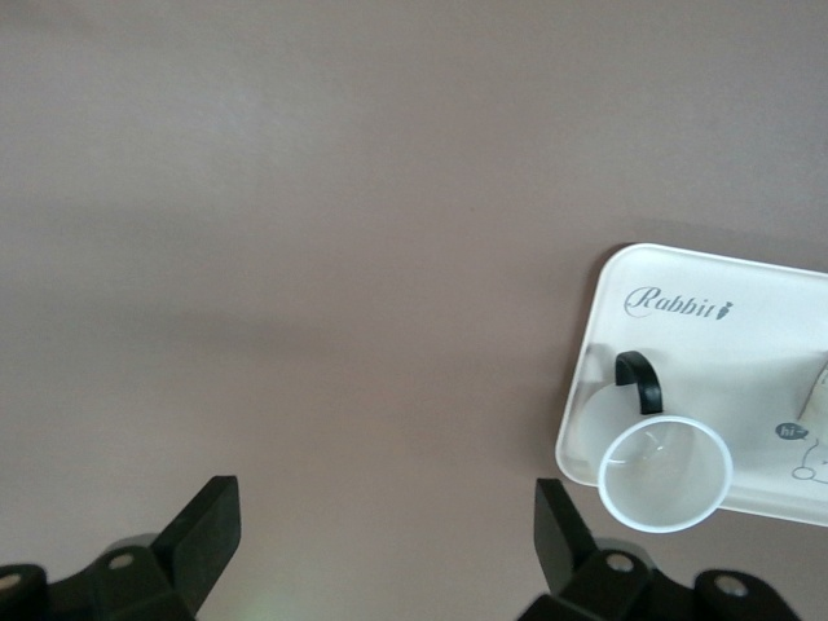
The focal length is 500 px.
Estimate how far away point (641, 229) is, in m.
0.41
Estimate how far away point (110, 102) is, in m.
0.41
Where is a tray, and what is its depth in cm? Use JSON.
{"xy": [731, 330], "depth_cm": 42.2}
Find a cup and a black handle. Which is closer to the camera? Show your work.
Cup: at (663, 466), depth ≈ 43.3 cm
Black handle: at (634, 369), depth ≈ 37.1 cm
Comparison: 37.1 < 43.3
Answer: black handle
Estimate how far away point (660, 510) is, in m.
0.39
